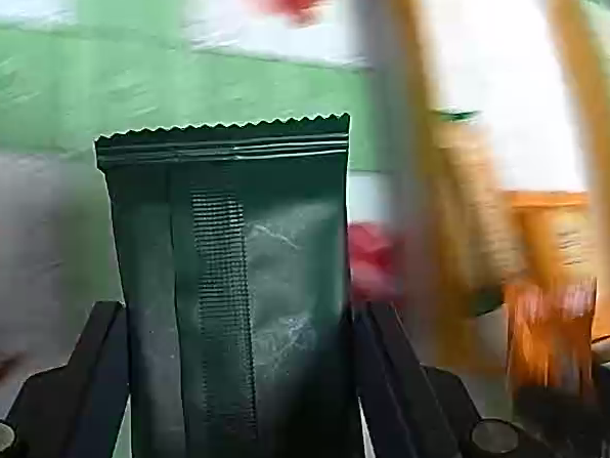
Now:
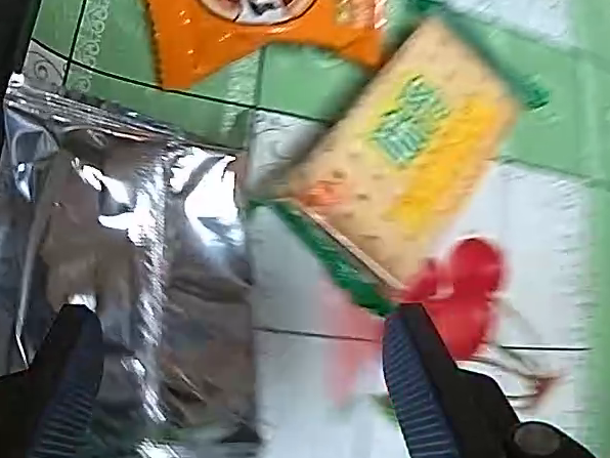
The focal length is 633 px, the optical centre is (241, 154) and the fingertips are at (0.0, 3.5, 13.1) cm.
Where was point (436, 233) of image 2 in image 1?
out of view
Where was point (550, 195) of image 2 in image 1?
[12, 173]
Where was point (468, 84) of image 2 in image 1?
out of view
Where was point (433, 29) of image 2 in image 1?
out of view
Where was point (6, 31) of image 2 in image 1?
out of view
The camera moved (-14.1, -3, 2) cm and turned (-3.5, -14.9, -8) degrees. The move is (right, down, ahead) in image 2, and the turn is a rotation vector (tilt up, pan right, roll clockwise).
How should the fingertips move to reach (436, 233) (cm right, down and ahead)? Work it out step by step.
Match in image 1: out of view, so can't triangulate
Estimated depth ~ 18.0 cm
Right of the camera ~ 5.8 cm
Down from the camera ~ 2.3 cm
From the fingertips = (right, down, depth) - fingertips = (5.8, 2.3, 18.0) - (0.0, 3.5, 13.1) = (5.8, -1.2, 4.9) cm
Between the fingers? no
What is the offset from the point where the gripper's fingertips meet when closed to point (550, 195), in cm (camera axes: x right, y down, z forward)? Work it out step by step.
Match in image 1: (12, 173)
Lens distortion: too large to triangulate
Estimated depth ~ 21.8 cm
Right of the camera ~ 11.6 cm
Down from the camera ~ 1.5 cm
From the fingertips = (right, down, depth) - fingertips = (11.6, 1.5, 21.8) - (0.0, 3.5, 13.1) = (11.6, -2.0, 8.7) cm
Between the fingers? no
